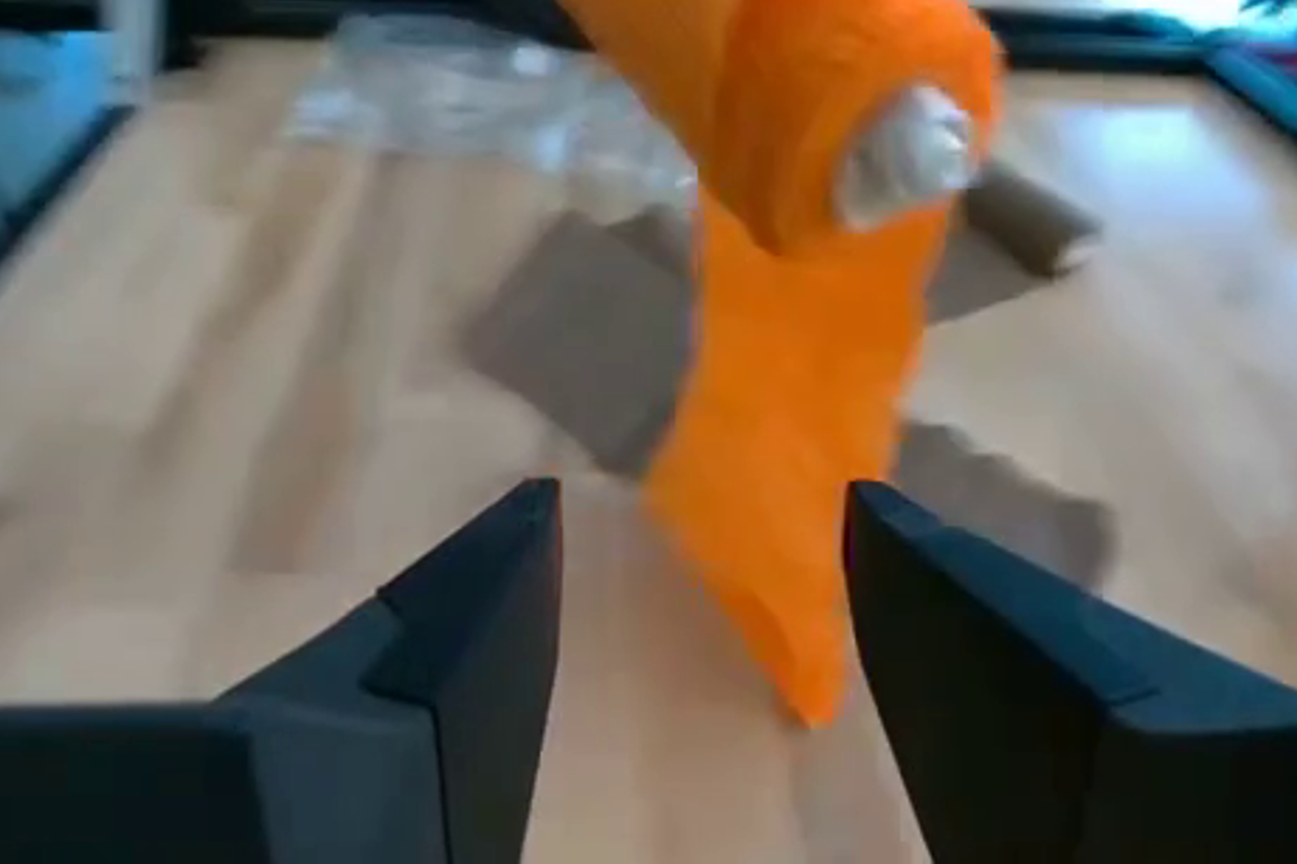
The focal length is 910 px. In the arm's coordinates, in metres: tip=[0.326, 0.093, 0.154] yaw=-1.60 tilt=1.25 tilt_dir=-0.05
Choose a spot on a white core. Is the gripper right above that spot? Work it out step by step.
White core: at (918, 147)
Where the gripper would land: below the image
Gap right in the image ≈ 0.018 m
Gap up in the image ≈ 0.014 m
Image right, in the arm's axes = (cos(yaw), sin(yaw)) = (cos(-1.60), sin(-1.60)) = (-0.029, -1.000)
Image up, in the arm's axes = (-sin(yaw), cos(yaw)) = (1.000, -0.029)
Move = gap right × image right + gap up × image up = 0.018 × (-0.029, -1.000) + 0.014 × (1.000, -0.029) = (0.013, -0.018) m
Target = tip + move = (0.326, 0.093) + (0.013, -0.018) = (0.339, 0.075) m
Distance to move = √(0.013² + (-0.018)²) = 0.022 m
Lined up (within 0.02 m)? 0.022 ≥ 0.02, so no
